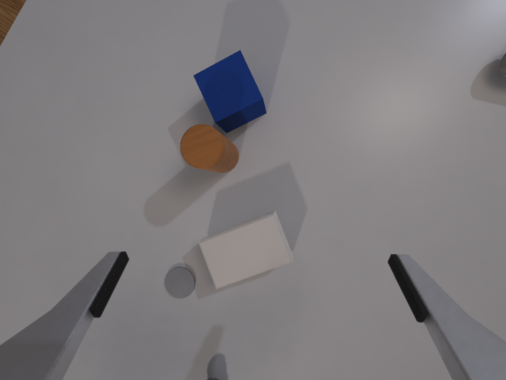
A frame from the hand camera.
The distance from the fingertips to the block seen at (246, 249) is 8.6 cm.
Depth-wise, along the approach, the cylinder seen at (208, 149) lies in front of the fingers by 7.0 cm.
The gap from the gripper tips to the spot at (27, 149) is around 24.4 cm.
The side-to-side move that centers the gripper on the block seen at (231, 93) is 1.8 cm to the left.
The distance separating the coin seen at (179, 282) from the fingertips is 13.6 cm.
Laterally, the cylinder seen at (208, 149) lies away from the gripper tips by 2.9 cm to the left.
